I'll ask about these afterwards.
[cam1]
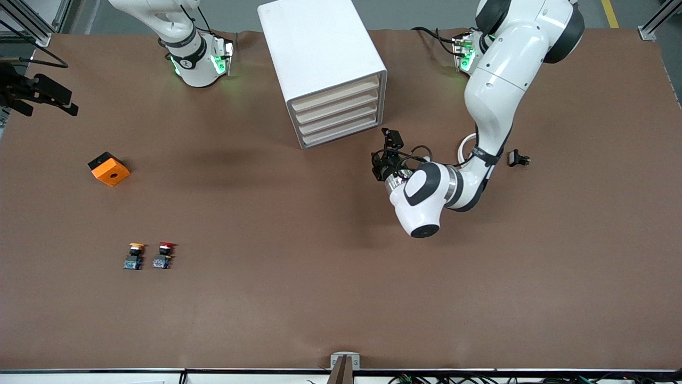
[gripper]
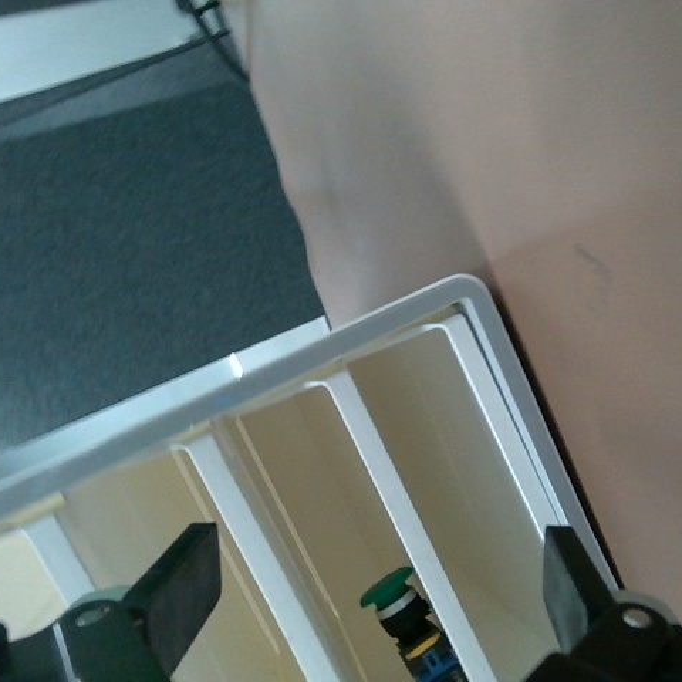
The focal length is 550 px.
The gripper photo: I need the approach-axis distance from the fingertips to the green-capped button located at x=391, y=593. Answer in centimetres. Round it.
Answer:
17
